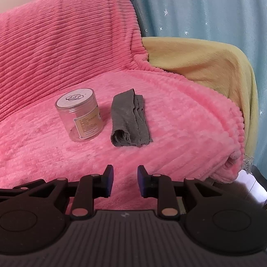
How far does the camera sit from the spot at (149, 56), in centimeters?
60.0

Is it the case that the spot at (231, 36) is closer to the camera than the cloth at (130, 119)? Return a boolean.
false

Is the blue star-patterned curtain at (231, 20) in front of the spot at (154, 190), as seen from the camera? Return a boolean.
false

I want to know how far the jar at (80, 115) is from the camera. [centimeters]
27.2

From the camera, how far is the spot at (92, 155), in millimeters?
270

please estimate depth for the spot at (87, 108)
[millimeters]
278

